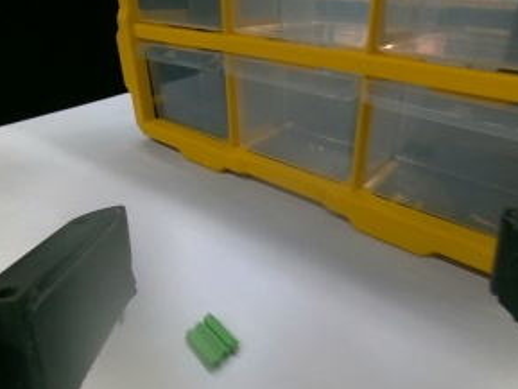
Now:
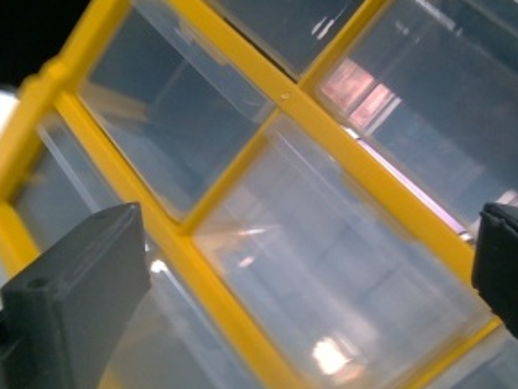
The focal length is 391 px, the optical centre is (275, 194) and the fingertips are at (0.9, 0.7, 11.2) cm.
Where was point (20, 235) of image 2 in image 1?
[184, 131]
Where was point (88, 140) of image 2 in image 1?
[181, 37]
